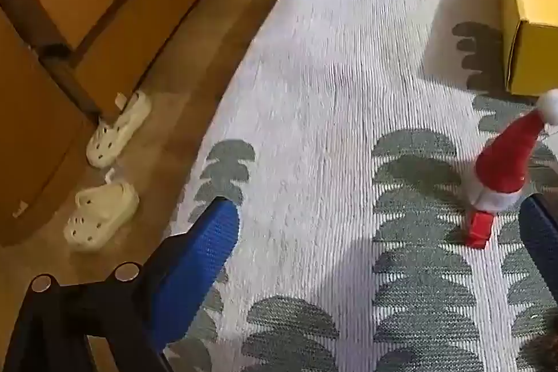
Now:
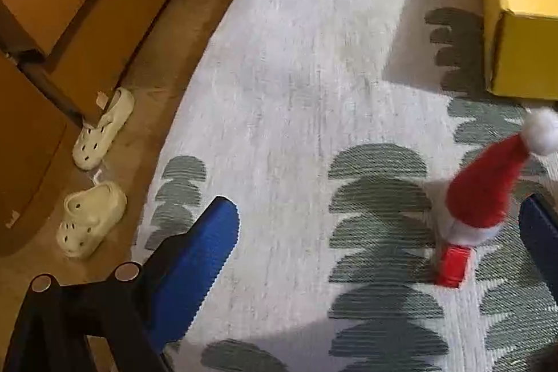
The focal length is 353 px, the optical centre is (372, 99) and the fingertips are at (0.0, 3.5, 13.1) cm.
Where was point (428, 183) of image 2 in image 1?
[457, 162]
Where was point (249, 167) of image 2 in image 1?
[297, 148]
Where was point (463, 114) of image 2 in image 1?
[485, 108]
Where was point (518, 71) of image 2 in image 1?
[533, 72]
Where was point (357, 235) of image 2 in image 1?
[397, 203]
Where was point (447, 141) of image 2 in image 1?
[472, 130]
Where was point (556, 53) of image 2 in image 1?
out of view
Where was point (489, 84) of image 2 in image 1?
[508, 84]
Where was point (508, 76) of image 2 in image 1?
[524, 77]
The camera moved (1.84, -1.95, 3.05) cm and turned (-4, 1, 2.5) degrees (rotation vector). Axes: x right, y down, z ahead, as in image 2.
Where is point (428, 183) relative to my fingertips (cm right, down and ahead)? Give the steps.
Same point in image 1: (457, 162)
Lens distortion: small
With the camera's turn undone = (457, 162) rotated by (4, -1, -2.5) degrees = (452, 133)
Disparity in y = 133 - 183 = -50 px
Pixels from centre = 133 - 99 = 34 px
Depth = (focal length * move down - pixels from centre * move ahead) / disparity = (353 * (-1.95) - 34 * 3.05) / (-50) = (-688.35 - 103.7) / (-50) = -792.05 / (-50) = 15.8 cm
Right of the camera ~ 2.6 cm
Down from the camera ~ 3.9 cm
Offset = (right, down, depth) - fingertips = (2.6, 3.9, 15.8) - (0.0, 3.5, 13.1) = (2.6, 0.4, 2.7) cm
Between the fingers? no
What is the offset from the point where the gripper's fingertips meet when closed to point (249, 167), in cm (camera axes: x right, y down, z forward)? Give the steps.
Same point in image 1: (297, 148)
Lens distortion: too large to triangulate
Depth ~ 17.7 cm
Right of the camera ~ -6.5 cm
Down from the camera ~ 3.6 cm
Offset = (right, down, depth) - fingertips = (-6.5, 3.6, 17.7) - (0.0, 3.5, 13.1) = (-6.5, 0.1, 4.6) cm
Between the fingers? no
